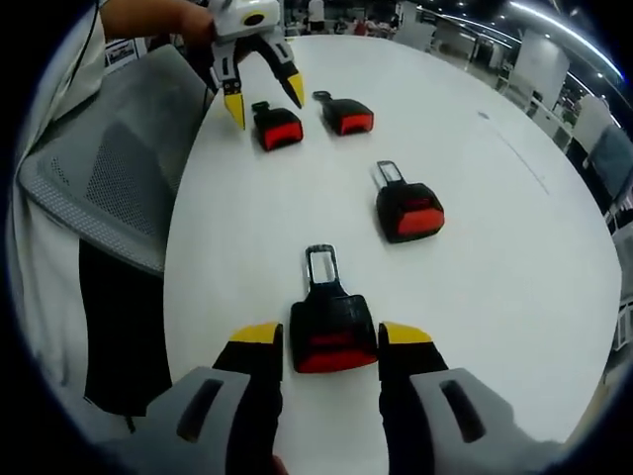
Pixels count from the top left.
[request] What's the distance to the spot at (313,128) from the camera position, in cm?
[reply] approx. 28.0 cm
[request] What's the distance to the spot at (342,360) from the camera position, in cm?
[reply] approx. 10.7 cm
[request] What's the distance to the spot at (275,271) from the camera position, in cm?
[reply] approx. 16.6 cm
[request] What's the distance to the spot at (460,359) from the camera position, in cm?
[reply] approx. 12.5 cm
[request] What's the distance to the spot at (221,181) from the camera position, in cm?
[reply] approx. 21.9 cm
[request] What's the distance to the spot at (241,254) from the camera position, in cm?
[reply] approx. 17.2 cm
